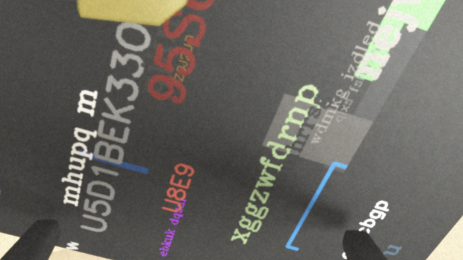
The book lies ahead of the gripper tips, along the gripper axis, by 0.8 cm.
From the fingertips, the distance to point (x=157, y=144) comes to 3.3 cm.
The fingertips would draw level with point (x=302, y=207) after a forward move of 0.7 cm.
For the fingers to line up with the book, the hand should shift 0.6 cm to the right.
